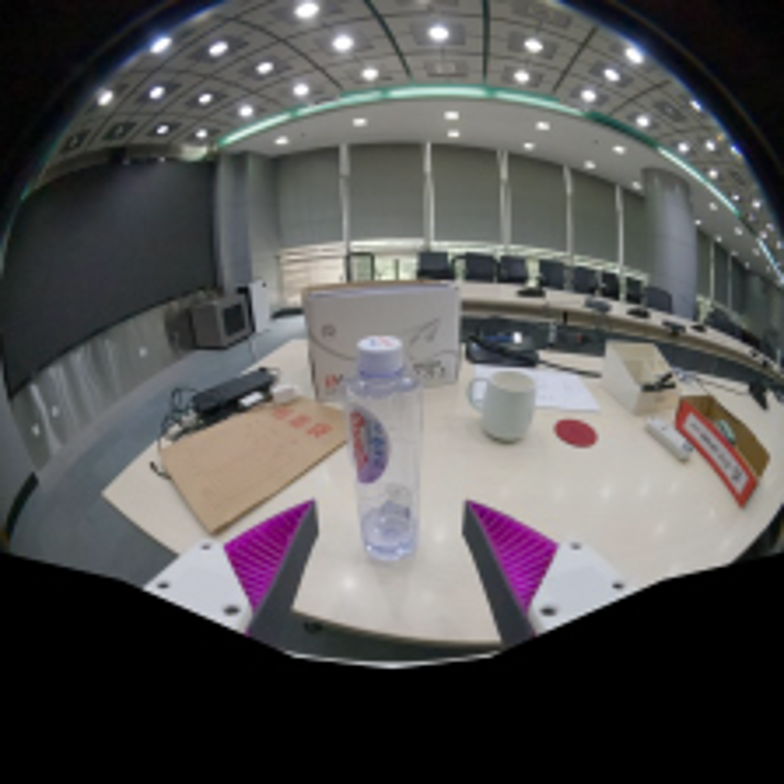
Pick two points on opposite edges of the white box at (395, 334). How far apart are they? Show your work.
True size: about 30.8 cm
Edge pixels: (308, 344), (458, 327)
Size in the image = sqrt((458 - 308)^2 + (344 - 327)^2) = 151 px
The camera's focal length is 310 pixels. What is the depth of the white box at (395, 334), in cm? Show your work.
Distance = focal length * true size / size in the image = 310 * 30.8 / 151 = 63.2 cm
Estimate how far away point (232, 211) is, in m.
3.496
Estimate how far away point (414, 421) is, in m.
0.235
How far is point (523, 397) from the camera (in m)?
0.443
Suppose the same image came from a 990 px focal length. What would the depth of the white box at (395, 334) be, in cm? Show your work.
Distance = focal length * true size / size in the image = 990 * 30.8 / 151 = 201.9 cm
